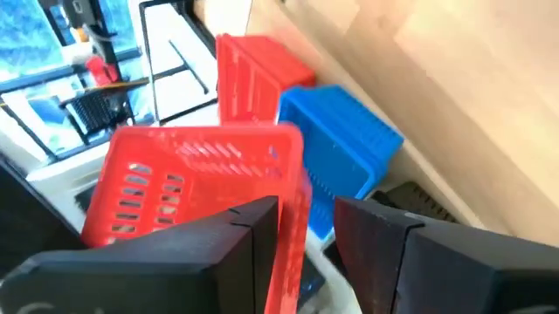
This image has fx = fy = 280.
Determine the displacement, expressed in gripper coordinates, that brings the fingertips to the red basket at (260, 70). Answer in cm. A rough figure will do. 3 to the left, 4 up, 23 forward
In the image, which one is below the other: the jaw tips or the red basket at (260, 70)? The jaw tips
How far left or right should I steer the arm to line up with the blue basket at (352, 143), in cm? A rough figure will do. 5 to the right
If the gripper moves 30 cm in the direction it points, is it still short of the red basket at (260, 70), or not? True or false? False
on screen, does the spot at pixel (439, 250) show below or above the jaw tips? Below
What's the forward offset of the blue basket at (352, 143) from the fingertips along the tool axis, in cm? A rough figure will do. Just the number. 14
